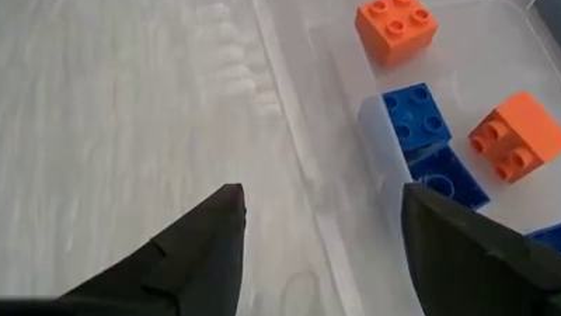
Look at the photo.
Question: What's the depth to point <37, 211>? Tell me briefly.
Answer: 222 millimetres.

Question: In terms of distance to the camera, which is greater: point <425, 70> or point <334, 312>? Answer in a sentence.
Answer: The more distant is point <425, 70>.

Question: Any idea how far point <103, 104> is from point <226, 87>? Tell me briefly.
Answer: ~68 millimetres

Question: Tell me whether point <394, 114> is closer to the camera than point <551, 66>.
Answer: yes

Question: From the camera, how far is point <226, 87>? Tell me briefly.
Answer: Depth: 253 millimetres.

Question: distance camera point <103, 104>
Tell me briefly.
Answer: 247 millimetres, roughly.

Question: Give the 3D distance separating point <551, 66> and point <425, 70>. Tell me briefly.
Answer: Around 73 millimetres.

